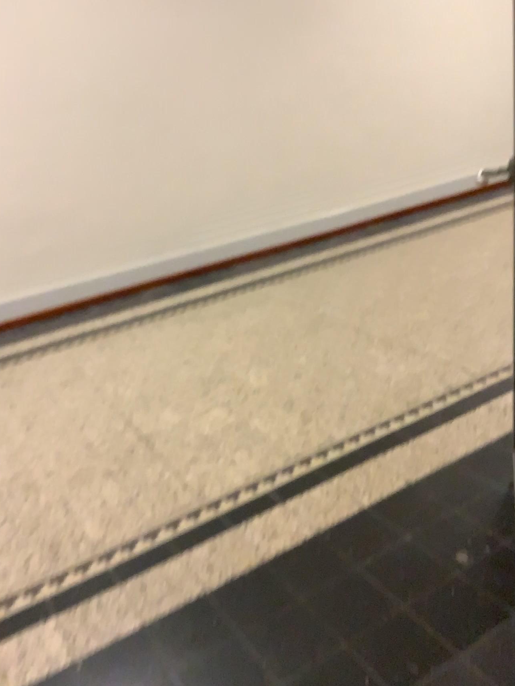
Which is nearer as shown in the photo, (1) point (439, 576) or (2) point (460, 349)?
(1) point (439, 576)

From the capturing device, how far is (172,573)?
197 centimetres

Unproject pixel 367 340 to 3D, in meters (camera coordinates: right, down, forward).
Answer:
(0.60, -0.02, 3.53)

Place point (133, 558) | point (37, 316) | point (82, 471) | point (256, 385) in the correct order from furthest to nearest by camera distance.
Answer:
point (37, 316), point (256, 385), point (82, 471), point (133, 558)

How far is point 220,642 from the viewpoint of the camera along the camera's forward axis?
1739 millimetres

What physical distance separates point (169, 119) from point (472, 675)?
13.9 feet

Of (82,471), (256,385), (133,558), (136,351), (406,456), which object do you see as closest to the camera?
(133,558)

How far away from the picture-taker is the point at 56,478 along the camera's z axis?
2617 mm

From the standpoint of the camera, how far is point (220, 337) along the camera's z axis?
3.90 meters

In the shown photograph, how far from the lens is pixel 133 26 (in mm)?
4488

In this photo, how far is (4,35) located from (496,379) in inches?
143

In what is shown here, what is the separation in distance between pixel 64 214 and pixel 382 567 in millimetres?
3561

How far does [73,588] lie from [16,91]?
3414 mm

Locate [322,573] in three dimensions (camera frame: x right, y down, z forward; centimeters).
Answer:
(19, 68, 193)

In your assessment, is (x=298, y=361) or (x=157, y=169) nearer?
(x=298, y=361)

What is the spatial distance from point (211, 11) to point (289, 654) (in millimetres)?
4511

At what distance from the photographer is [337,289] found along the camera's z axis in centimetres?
452

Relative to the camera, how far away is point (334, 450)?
2610mm

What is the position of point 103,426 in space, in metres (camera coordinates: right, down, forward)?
(-0.71, 0.39, 2.98)

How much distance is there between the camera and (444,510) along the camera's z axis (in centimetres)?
209

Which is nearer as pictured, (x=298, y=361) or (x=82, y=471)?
(x=82, y=471)

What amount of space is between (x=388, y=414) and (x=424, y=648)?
1184 mm

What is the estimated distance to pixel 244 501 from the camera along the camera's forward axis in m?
2.32
